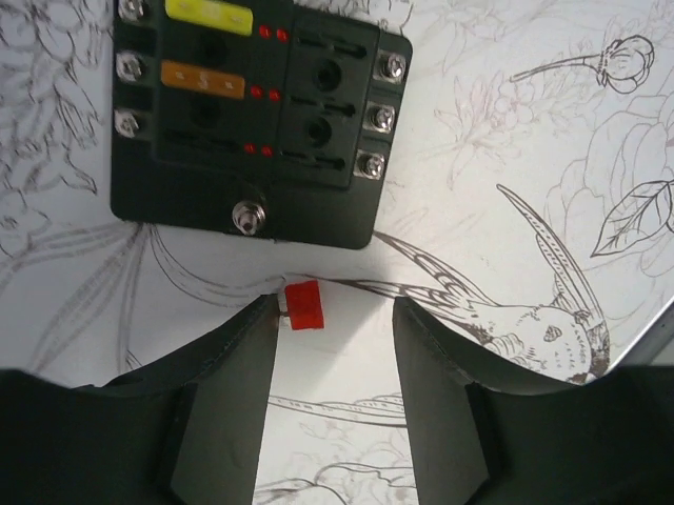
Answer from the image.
The distance from the gripper fingertips to the red fuse at (302, 297) is what? I need it in centimetres.
Answer:
0.7
which way to nudge the arm for the yellow fuse at (218, 20), left or right
Answer:
left
Report the distance the yellow fuse at (218, 20) lies ahead of the fingertips along the gripper's heading. I need it in centimetres.
Answer:
2.0
